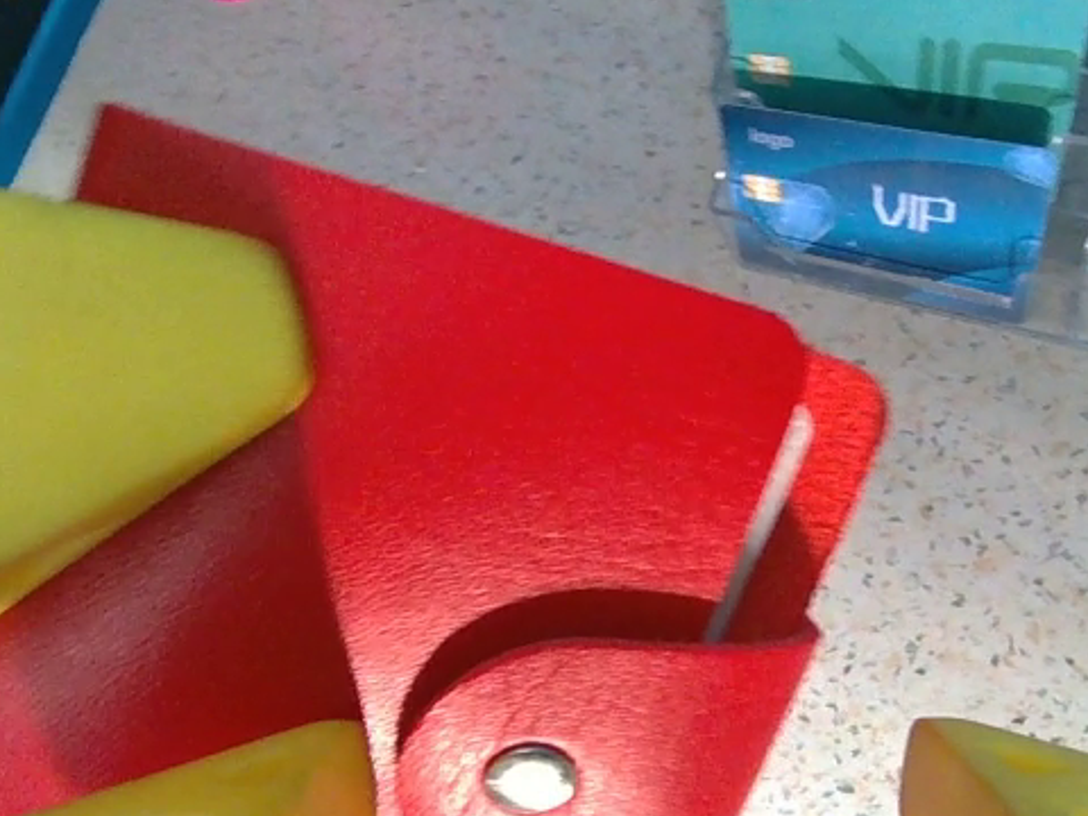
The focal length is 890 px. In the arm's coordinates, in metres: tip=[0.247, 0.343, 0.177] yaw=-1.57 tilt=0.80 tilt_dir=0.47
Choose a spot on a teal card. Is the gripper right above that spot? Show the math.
Teal card: pixel (921, 53)
Where the gripper would land: (637, 767)
Gap right in the image: about 0.027 m
Gap up in the image: about 0.147 m
Image right, in the arm's axes = (cos(yaw), sin(yaw)) = (cos(-1.57), sin(-1.57)) = (0.001, -1.000)
Image up, in the arm's axes = (-sin(yaw), cos(yaw)) = (1.000, 0.001)
Move = gap right * image right + gap up * image up = 0.027 * (0.001, -1.000) + 0.147 * (1.000, 0.001) = (0.147, -0.027) m
Target = tip + move = (0.247, 0.343) + (0.147, -0.027) = (0.394, 0.316) m
Length of the move = sqrt(0.147^2 + (-0.027)^2) = 0.149 m
Lined up (within 0.02 m)? 0.149 >= 0.02, so no
